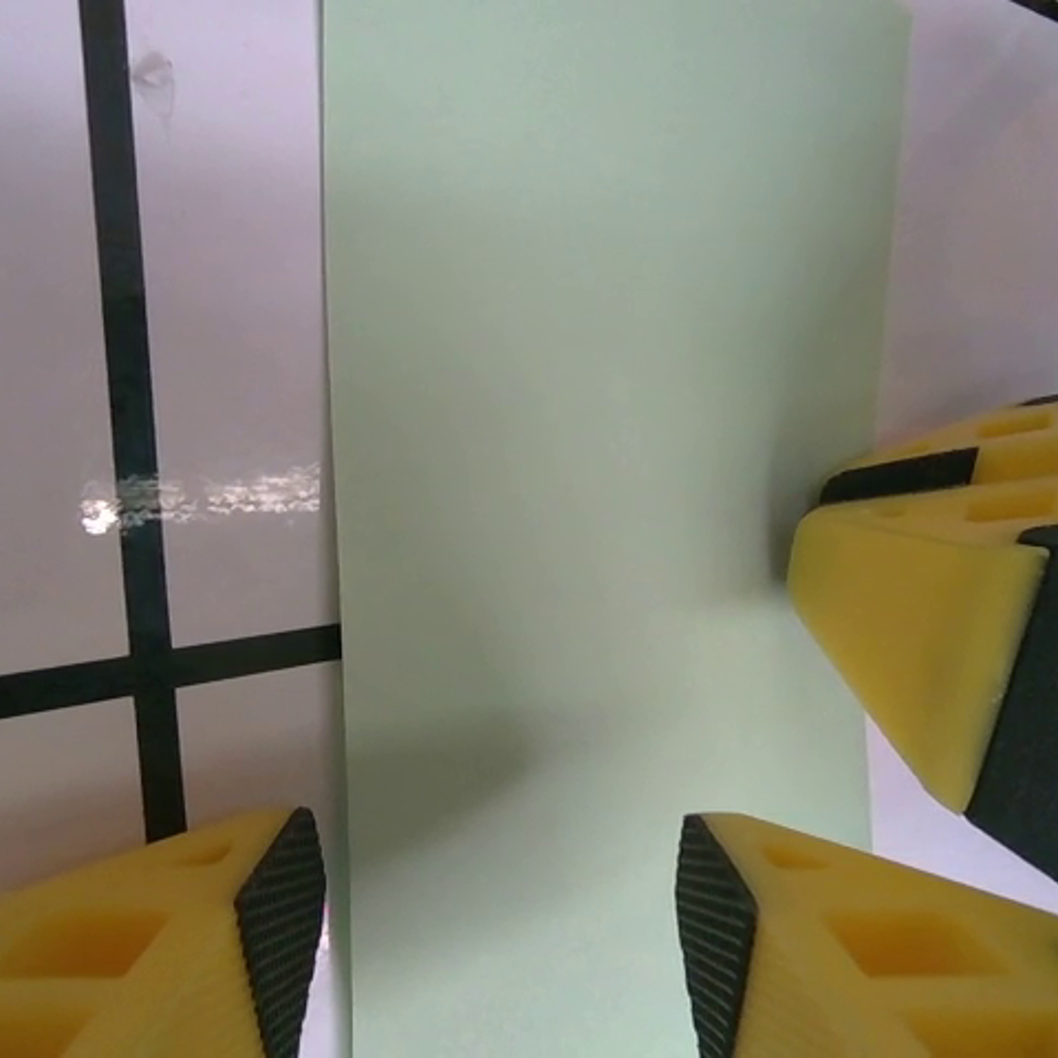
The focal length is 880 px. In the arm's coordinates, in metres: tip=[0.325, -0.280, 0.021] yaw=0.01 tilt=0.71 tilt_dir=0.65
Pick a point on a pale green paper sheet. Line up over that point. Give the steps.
Pale green paper sheet: pixel (609, 210)
Spot straight below the gripper: (436, 814)
Offset right in the image ≈ 0.025 m
Offset up in the image ≈ 0.075 m
Image right, in the arm's axes = (cos(yaw), sin(yaw)) = (cos(0.01), sin(0.01)) = (1.000, 0.010)
Image up, in the arm's axes = (-sin(yaw), cos(yaw)) = (-0.010, 1.000)
Move = offset right × image right + offset up × image up = 0.025 × (1.000, 0.010) + 0.075 × (-0.010, 1.000) = (0.024, 0.075) m
Goal = tip + move = (0.325, -0.280) + (0.024, 0.075) = (0.349, -0.205) m
Distance to move = √(0.024² + 0.075²) = 0.079 m
Lined up to begin with (within 0.02 m)? 0.079 ≥ 0.02, so no
